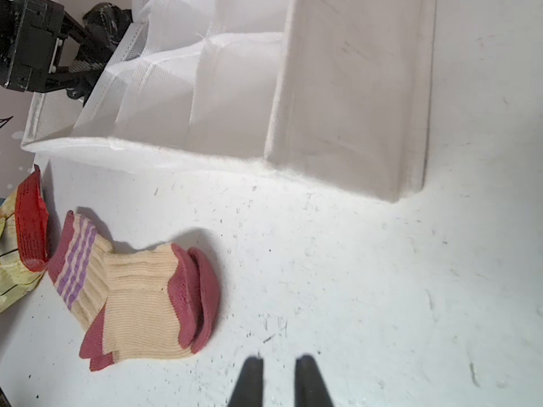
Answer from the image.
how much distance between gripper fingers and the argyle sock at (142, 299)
0.268 meters away.
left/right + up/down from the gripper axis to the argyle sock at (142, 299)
Shift 0.113 meters to the left and 0.163 meters down.
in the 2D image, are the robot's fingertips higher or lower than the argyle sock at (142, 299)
The robot's fingertips are lower in the 2D image.
